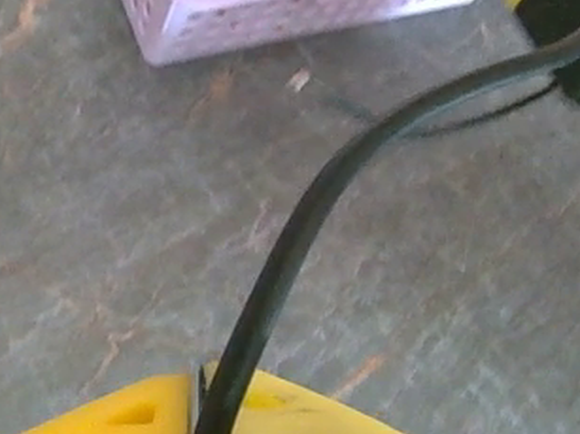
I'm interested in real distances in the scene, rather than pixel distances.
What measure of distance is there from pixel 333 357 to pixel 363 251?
0.060 m

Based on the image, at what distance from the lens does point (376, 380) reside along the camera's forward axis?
0.390 meters

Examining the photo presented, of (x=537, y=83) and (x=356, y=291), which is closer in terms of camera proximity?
(x=356, y=291)

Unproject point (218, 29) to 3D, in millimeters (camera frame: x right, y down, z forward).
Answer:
(-37, -98, 379)

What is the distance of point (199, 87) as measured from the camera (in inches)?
16.05

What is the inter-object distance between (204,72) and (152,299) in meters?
0.132

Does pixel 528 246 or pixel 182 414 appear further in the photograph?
pixel 528 246

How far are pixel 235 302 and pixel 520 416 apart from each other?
0.529ft

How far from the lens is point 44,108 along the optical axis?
37.0 centimetres

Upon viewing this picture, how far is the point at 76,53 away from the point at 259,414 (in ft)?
1.126

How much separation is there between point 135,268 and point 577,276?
25.9 centimetres

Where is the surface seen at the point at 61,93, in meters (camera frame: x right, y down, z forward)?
(-0.120, -0.065, 0.376)

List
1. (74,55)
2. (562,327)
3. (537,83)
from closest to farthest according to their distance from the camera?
(74,55) < (562,327) < (537,83)

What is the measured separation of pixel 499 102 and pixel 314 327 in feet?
0.654

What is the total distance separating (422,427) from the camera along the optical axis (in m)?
0.391

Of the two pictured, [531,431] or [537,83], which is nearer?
[531,431]

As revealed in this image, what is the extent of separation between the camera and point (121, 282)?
0.358 meters

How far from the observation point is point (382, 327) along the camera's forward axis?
1.316 feet

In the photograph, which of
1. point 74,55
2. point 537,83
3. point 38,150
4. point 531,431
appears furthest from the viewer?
point 537,83

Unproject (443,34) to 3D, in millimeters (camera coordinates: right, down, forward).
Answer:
(98, -118, 485)

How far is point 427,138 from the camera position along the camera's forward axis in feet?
1.485

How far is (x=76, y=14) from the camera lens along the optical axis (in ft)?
1.293

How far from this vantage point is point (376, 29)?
46.7cm
